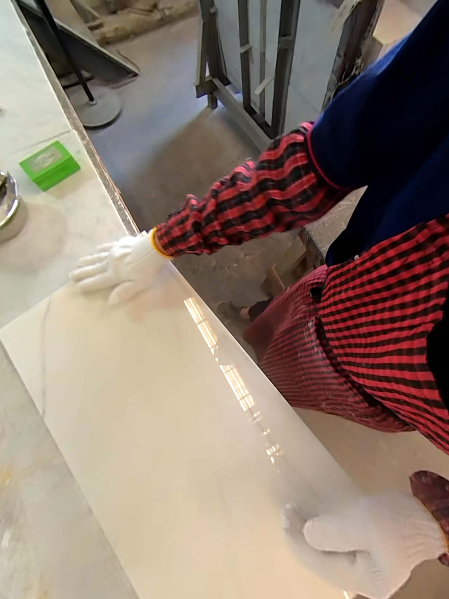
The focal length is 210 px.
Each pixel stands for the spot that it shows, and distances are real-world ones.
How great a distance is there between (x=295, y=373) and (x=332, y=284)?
26.5 cm

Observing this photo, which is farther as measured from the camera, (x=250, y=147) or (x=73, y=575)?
(x=250, y=147)

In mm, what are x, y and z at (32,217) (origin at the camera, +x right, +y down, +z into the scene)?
(-385, -164, 428)

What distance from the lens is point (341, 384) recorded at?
1.095 feet

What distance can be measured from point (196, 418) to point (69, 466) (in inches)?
7.67

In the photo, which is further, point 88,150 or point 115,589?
point 88,150

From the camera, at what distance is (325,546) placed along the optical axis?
0.714 feet

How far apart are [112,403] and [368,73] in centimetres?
51.1

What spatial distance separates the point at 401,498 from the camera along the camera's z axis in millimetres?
246

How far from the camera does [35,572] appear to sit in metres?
0.282

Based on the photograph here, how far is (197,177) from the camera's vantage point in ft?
5.146

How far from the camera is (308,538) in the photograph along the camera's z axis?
22.2 centimetres

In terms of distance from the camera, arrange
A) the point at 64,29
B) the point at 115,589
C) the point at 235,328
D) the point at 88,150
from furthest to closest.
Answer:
the point at 64,29, the point at 235,328, the point at 88,150, the point at 115,589

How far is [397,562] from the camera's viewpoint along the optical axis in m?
0.209

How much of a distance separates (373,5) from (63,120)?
84.8cm

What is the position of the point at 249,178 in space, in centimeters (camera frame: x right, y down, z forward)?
(3.1, -15.0, 26.4)

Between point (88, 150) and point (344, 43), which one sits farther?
point (344, 43)

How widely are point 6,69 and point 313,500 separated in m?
1.142

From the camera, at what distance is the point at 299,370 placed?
17.61 inches

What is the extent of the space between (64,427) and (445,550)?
1.603 ft

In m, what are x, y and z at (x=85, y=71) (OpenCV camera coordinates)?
(-1.040, -1.709, 1.600)

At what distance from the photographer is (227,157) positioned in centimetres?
161.8

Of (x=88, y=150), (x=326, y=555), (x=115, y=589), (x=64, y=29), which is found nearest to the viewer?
(x=326, y=555)
